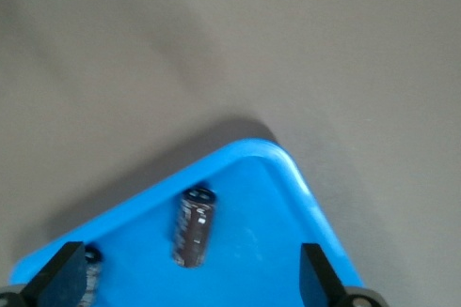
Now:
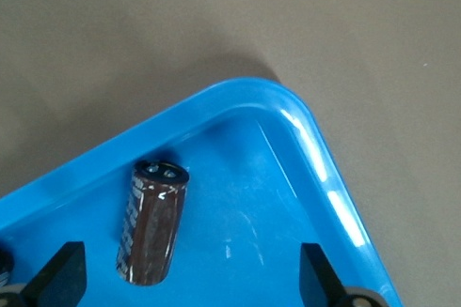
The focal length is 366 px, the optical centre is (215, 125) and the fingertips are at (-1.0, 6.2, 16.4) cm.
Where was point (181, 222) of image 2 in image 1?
[211, 227]
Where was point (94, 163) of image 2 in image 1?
[159, 193]
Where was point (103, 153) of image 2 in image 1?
[164, 186]
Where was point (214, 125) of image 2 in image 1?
[233, 165]
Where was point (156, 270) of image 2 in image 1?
[197, 258]
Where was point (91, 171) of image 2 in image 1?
[157, 197]
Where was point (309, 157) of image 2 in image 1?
[294, 187]
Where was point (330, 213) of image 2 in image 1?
[309, 221]
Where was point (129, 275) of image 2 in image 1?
[181, 261]
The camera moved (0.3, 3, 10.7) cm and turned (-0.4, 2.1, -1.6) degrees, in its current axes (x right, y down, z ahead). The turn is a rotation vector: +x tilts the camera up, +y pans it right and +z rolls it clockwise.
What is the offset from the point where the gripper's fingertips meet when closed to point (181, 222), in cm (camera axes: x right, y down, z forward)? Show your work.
Same point in image 1: (211, 227)
Lens distortion: small, but the point shifts too little to triangulate reliably
Estimated depth ≈ 21.4 cm
Right of the camera = (x − centre x) × depth / focal length = (181 − 215) × 21.4 / 366 = -2.0 cm
Down from the camera = (y − centre y) × depth / focal length = (222 − 125) × 21.4 / 366 = 5.7 cm
From the fingertips = (right, down, depth) − fingertips = (-2.0, 5.7, 21.4) − (-1.0, 6.2, 16.4) = (-1.0, -0.5, 5.0) cm
If I closed now, would that point be between the fingertips? no
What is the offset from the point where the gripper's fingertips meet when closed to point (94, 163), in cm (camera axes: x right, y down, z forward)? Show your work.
Same point in image 1: (159, 193)
Lens distortion: small
Corrected for the turn = (159, 193) rotated by (0.4, -2.1, 1.6) degrees = (143, 189)
Shift in x = 143 − 94 = 49 px
Pixels from centre = 143 − 215 = -72 px
Depth = (focal length × move right − pixels from centre × move ahead) / shift = (366 × 0.3 − (-72) × 10.7) / 49 = (109.8 − (-770.4)) / 49 = 880.2 / 49 = 18.0 cm
Right of the camera = (x − centre x) × depth / focal length = (94 − 215) × 18.0 / 366 = -6.0 cm
Down from the camera = (y − centre y) × depth / focal length = (163 − 125) × 18.0 / 366 = 1.9 cm
From the fingertips = (right, down, depth) − fingertips = (-6.0, 1.9, 18.0) − (-1.0, 6.2, 16.4) = (-5.0, -4.3, 1.6) cm
If I closed now, would that point be between the fingertips? no
